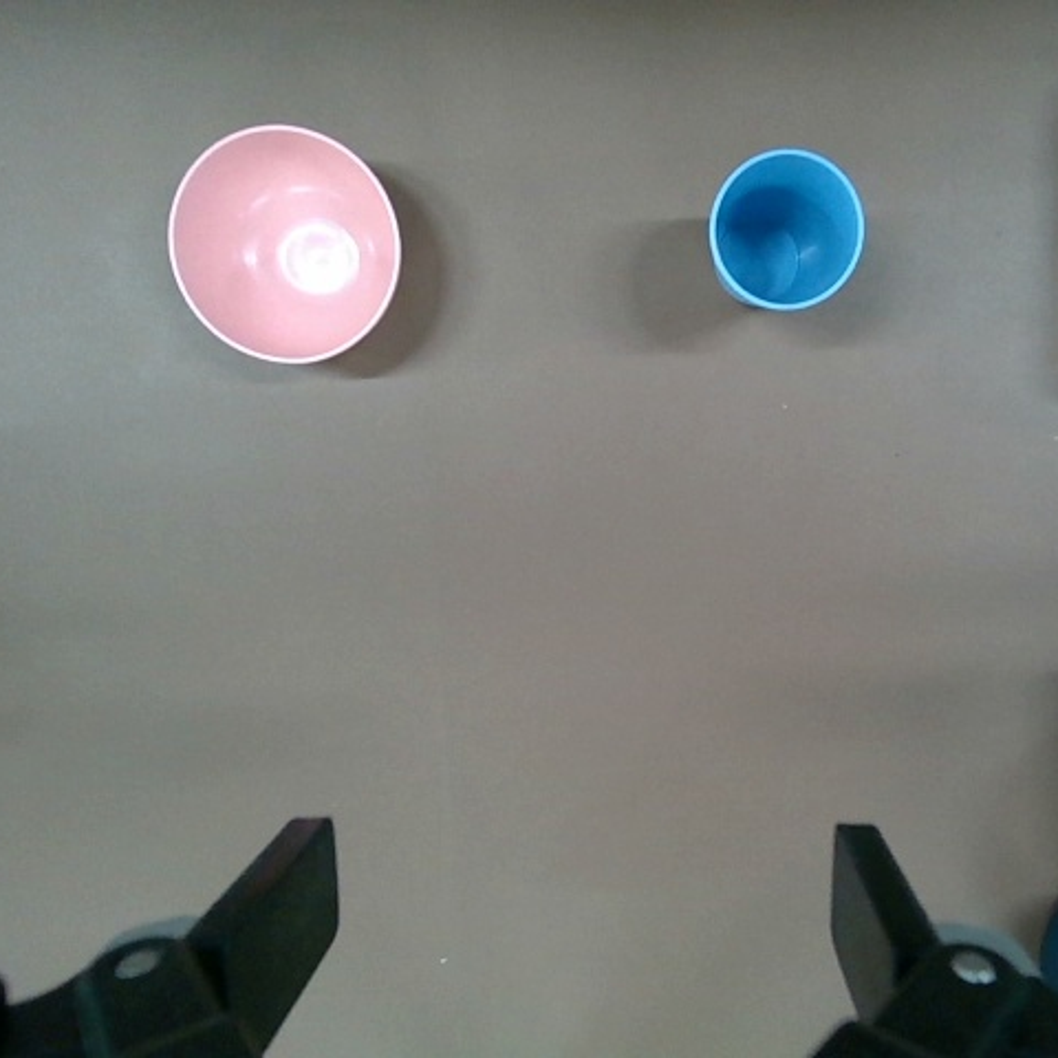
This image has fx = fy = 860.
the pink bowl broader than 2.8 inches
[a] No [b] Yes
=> b
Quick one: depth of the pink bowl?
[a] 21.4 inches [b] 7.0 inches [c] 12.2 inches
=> a
